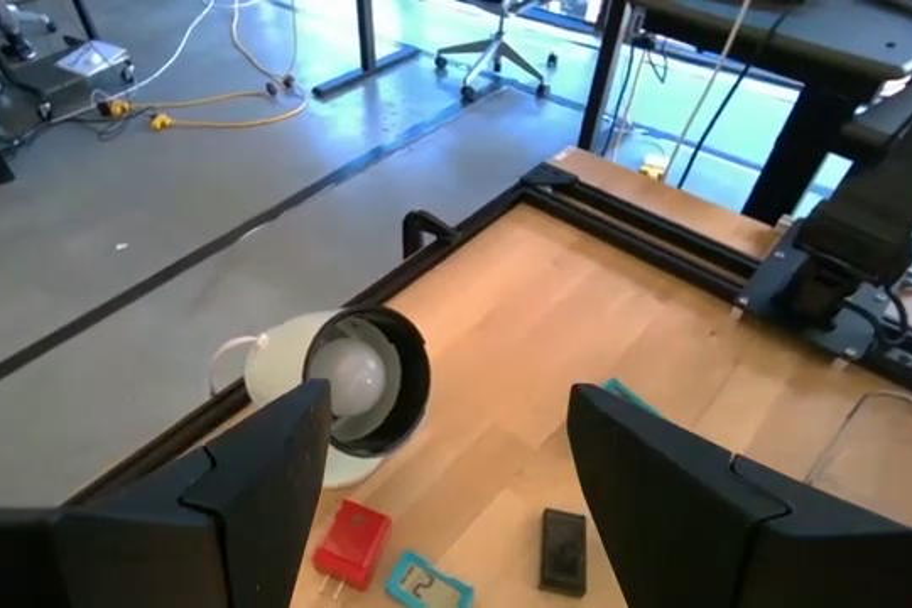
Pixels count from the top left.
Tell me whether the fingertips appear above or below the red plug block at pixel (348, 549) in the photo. above
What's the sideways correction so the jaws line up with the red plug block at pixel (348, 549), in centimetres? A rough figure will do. left 5 centimetres
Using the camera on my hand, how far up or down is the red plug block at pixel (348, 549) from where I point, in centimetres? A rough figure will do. down 27 centimetres
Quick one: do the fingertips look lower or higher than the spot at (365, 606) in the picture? higher
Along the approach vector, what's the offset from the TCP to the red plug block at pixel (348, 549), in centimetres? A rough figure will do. 24 centimetres
